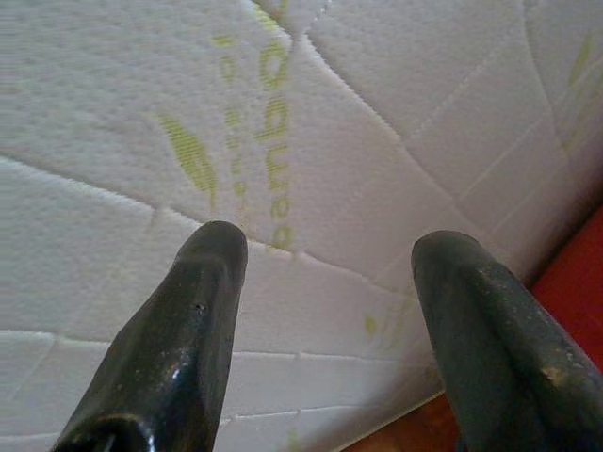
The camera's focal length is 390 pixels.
depth of pixel <129, 101>
I need it in mm. Answer: 148
Depth reading at pixel <343, 350>, in mm? Answer: 383
Estimate depth: pixel <340, 174>. I need it in mm. Answer: 225
